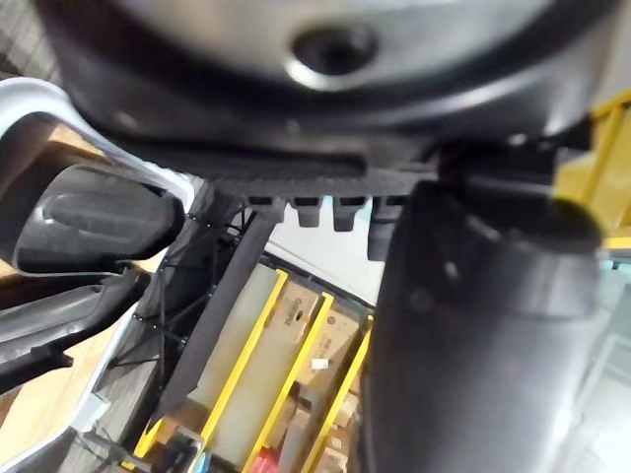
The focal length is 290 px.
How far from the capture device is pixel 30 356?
37.9cm

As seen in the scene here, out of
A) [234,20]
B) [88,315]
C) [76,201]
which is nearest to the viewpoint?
[234,20]

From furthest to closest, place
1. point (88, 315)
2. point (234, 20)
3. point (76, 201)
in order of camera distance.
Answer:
1. point (88, 315)
2. point (76, 201)
3. point (234, 20)

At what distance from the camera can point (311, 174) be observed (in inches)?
2.53

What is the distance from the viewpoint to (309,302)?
195.9 centimetres

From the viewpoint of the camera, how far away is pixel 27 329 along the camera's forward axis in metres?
0.357

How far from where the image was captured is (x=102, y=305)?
0.482 m

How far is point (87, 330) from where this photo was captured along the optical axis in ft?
1.517

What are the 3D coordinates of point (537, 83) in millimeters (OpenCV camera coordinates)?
(34, -28, 48)

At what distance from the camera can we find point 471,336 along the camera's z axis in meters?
0.050

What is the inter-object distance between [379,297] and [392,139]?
0.110ft

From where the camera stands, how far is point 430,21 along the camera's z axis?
1.82 inches

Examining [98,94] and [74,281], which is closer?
[98,94]

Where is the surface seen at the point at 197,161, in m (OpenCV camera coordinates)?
(-0.027, -0.019, 0.060)

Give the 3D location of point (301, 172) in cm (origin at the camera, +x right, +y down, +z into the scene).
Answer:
(-0.6, -1.7, 6.4)

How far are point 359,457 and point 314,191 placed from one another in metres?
0.066

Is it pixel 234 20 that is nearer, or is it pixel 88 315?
pixel 234 20

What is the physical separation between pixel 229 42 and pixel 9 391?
52.9 cm

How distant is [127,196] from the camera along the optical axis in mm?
437

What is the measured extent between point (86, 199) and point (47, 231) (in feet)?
0.184

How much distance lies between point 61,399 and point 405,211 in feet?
2.357

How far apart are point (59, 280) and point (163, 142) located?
0.473 m

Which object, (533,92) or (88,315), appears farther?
(88,315)
